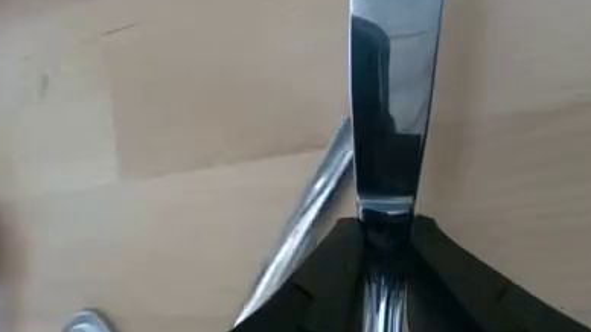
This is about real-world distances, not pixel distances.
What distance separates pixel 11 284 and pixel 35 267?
0.017 m

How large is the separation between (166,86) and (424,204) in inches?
3.78

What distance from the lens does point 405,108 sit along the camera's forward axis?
0.317 ft

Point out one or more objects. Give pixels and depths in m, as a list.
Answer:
- knife [390,64]: 0.096 m
- blade [386,207]: 0.100 m

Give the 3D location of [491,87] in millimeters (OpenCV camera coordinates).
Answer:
(50, -20, 121)

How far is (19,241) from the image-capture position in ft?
0.689

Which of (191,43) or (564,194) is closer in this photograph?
(564,194)

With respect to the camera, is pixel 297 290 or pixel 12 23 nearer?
pixel 297 290

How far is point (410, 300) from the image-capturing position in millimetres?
96

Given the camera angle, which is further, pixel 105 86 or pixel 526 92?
pixel 105 86

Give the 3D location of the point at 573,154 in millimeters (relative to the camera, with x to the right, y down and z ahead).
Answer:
(66, -3, 113)

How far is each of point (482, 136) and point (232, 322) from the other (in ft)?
0.315

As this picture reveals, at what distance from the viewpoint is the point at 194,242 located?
0.548 feet

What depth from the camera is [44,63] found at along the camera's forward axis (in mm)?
201

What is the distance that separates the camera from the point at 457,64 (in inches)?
4.93

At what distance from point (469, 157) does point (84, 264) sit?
0.146m

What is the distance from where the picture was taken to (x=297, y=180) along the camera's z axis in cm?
14.8

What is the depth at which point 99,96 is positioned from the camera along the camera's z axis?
0.615 ft
